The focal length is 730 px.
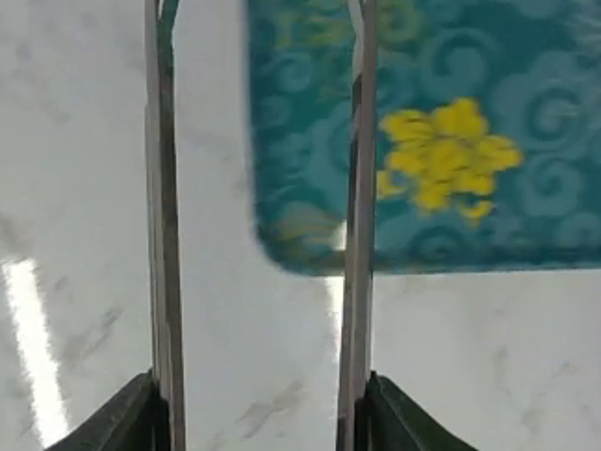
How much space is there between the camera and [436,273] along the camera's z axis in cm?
32.3

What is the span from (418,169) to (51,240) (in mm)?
170

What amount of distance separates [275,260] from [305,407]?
0.074 meters

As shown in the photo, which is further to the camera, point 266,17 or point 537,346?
point 537,346

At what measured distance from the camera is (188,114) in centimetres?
32.8

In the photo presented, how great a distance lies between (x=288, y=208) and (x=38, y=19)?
13.8 cm

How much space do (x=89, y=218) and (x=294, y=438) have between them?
0.142 m

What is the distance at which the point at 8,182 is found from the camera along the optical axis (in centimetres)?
32.7

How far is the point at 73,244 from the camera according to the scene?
0.330 meters

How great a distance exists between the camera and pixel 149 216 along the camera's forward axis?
1.086 feet

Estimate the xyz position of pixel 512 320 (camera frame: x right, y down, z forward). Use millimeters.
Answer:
(99, 45, 343)

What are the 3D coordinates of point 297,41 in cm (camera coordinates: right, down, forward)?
(-0.2, -7.9, 32.3)

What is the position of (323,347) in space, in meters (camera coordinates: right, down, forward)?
(0.011, 0.058, 0.340)

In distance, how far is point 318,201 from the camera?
1.083 feet

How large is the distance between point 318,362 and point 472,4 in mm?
173

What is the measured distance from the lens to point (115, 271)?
332mm

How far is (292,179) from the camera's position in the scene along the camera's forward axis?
0.328 metres

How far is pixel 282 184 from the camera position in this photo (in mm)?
328

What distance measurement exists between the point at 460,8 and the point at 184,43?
0.121 metres
